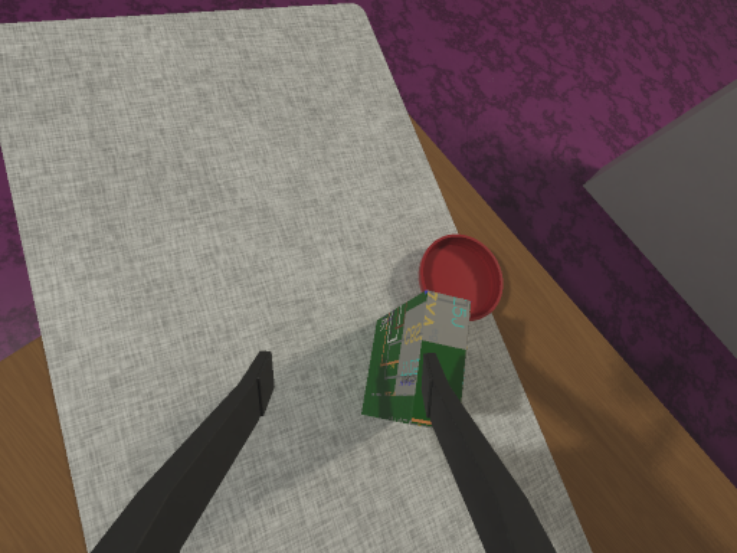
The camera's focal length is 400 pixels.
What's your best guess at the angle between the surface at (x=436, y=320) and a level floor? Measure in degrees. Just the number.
0
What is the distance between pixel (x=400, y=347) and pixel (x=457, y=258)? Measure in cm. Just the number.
14
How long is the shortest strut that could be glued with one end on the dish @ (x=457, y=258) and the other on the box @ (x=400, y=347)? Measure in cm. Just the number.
2
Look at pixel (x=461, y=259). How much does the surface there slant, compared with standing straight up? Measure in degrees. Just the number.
90
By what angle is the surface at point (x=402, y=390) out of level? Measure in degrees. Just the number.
90
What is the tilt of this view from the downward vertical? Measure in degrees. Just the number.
22
